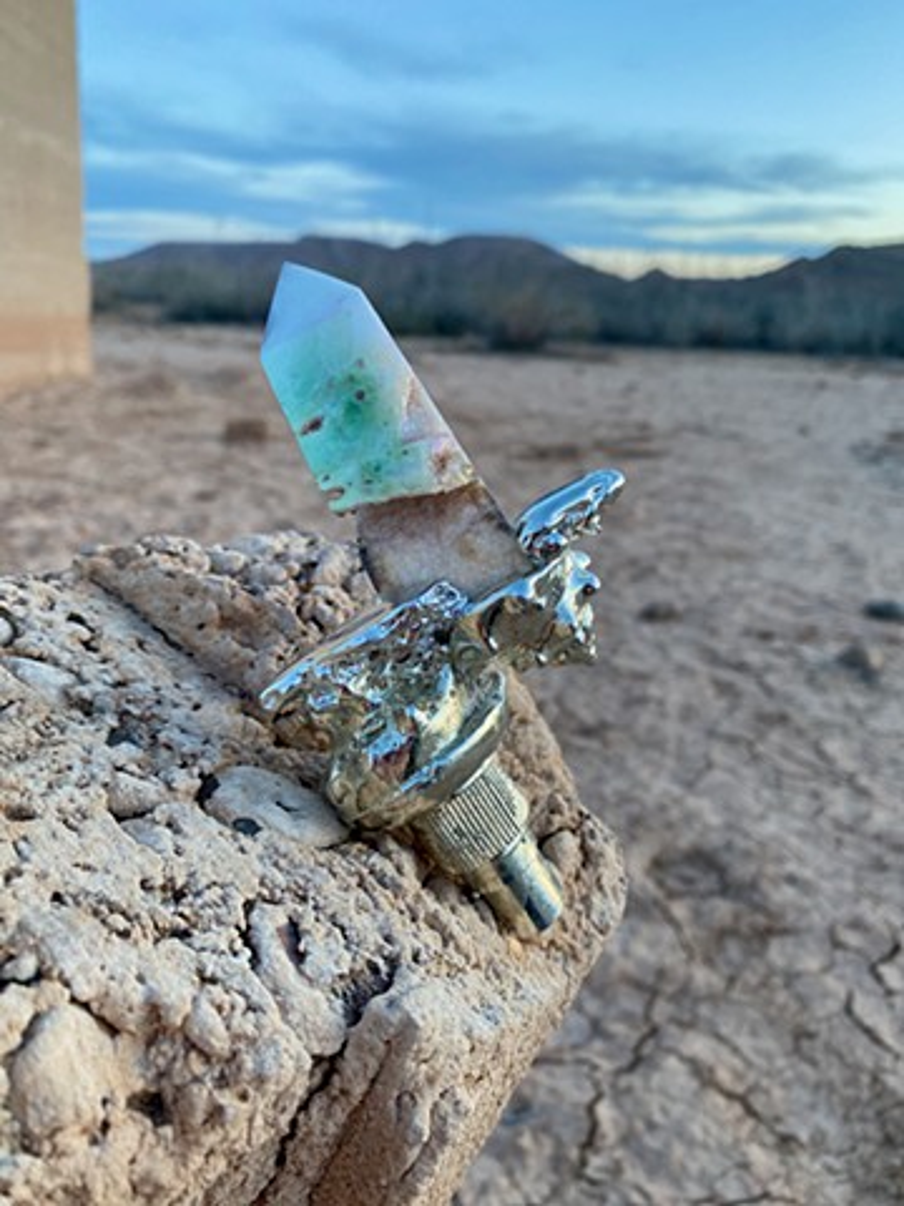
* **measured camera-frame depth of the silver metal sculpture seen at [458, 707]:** 29.1 cm
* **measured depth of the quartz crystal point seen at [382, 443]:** 28.7 cm
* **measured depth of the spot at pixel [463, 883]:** 30.9 cm
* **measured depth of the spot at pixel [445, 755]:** 28.6 cm
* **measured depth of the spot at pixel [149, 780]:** 29.1 cm
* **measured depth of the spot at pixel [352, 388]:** 28.6 cm
